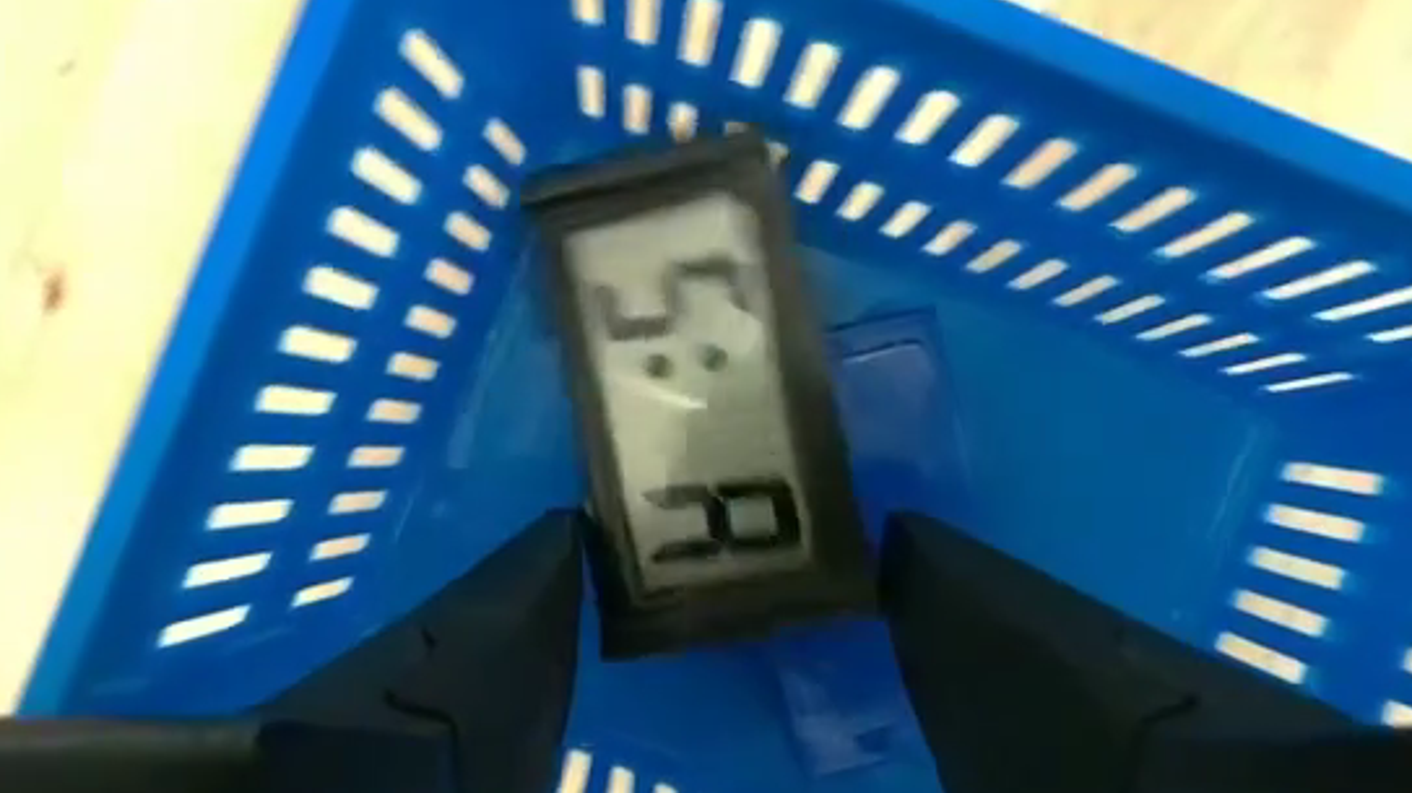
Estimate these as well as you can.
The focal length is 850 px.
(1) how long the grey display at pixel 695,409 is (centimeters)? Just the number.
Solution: 6.1
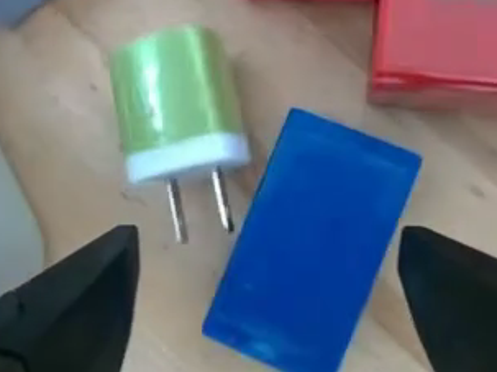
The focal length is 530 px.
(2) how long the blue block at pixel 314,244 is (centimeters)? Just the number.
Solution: 5.7
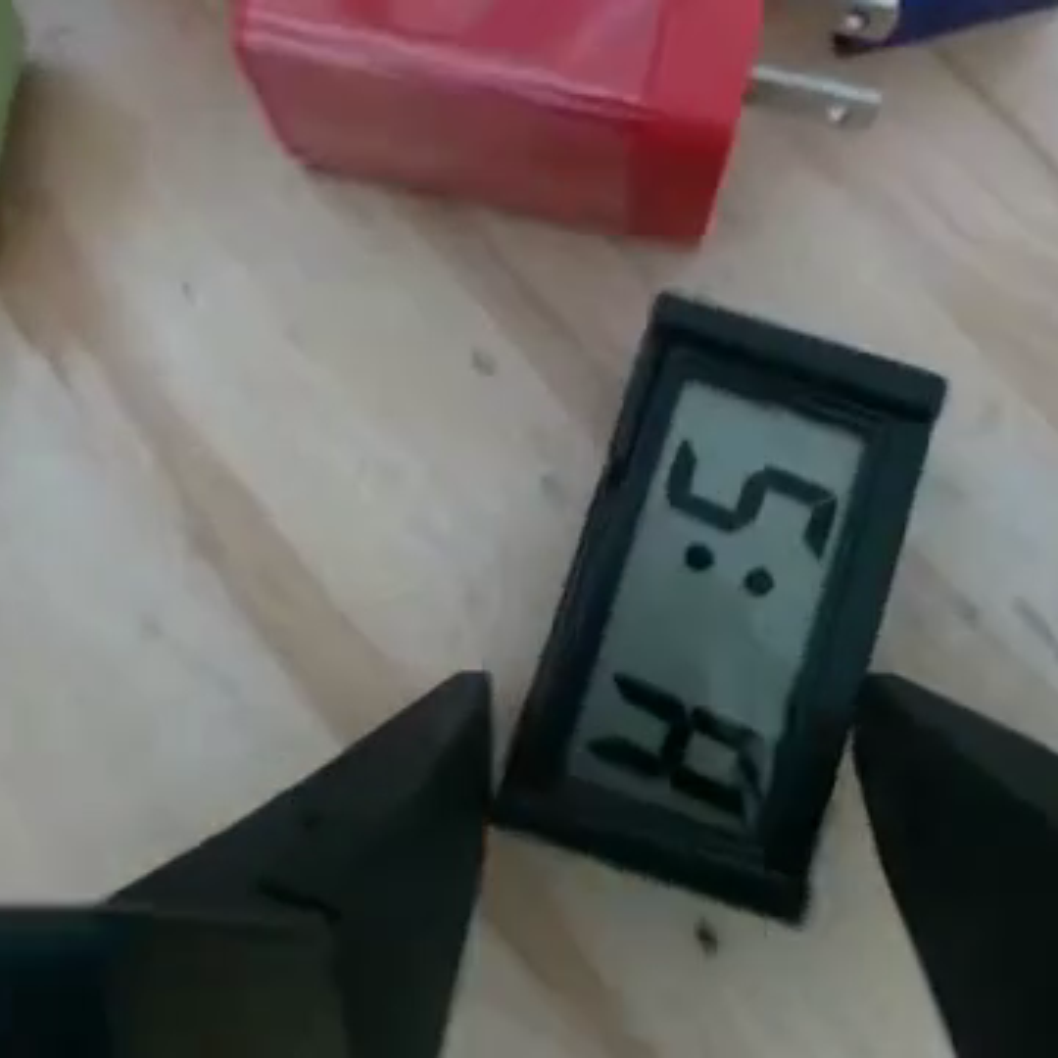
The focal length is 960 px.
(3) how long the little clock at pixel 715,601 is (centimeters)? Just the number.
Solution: 5.9
